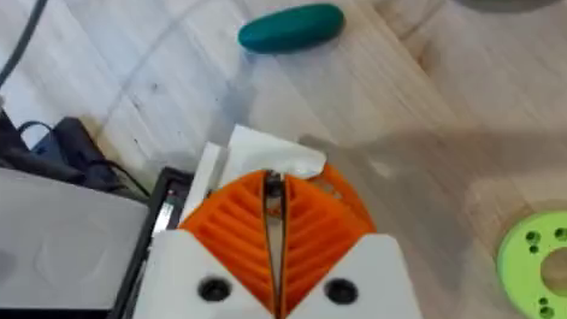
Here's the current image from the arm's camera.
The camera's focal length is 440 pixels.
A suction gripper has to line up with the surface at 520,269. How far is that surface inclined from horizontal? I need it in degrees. 1
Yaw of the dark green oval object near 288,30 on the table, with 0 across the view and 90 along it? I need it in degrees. 11
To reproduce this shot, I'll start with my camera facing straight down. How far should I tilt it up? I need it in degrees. 14
